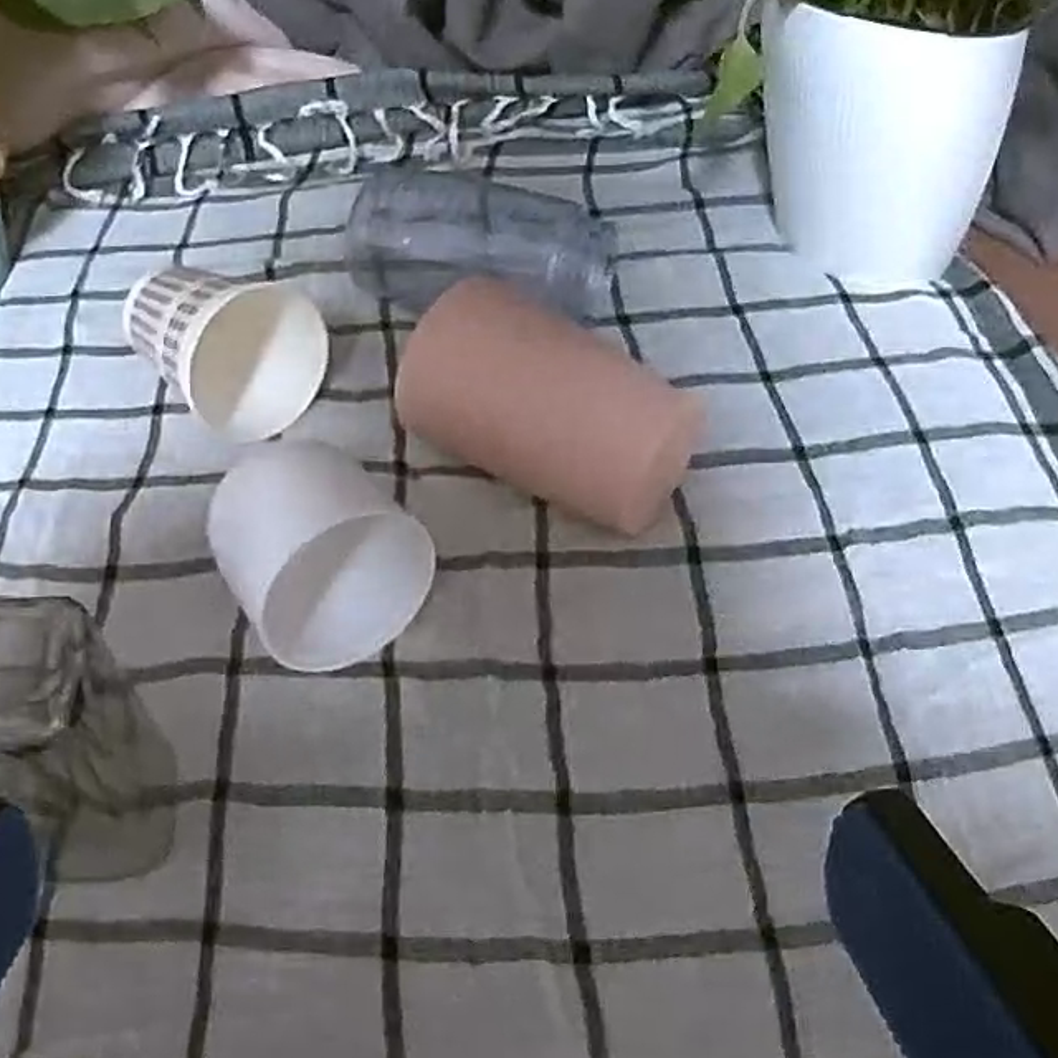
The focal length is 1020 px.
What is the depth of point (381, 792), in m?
0.333
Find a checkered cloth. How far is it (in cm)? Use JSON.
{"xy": [475, 979], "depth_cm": 28.4}
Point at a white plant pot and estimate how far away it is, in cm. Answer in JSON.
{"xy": [878, 121], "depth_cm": 42.2}
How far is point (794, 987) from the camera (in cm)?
26.8
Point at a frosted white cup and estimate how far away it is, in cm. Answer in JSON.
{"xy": [318, 552], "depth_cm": 33.5}
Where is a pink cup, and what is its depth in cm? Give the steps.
Position in the image: (501, 382)
Endpoints: (507, 482), (587, 330)
Size in pixels = √((587 - 507)² + (482 - 330)²) = 172 px
Actual size ≈ 6.7 cm
Distance from the camera = focal length × actual size / size in pixels = 1020 × 6.7 / 172 = 39.7 cm
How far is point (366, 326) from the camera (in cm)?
51.0
